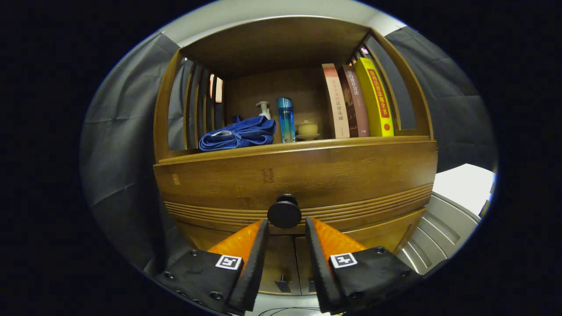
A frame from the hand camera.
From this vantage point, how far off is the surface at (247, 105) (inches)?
22.0
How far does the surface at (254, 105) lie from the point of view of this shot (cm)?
55.6
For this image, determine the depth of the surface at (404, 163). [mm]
173
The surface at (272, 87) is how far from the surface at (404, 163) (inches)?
22.7
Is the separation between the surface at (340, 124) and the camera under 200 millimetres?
No.
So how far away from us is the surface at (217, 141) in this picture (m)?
0.331
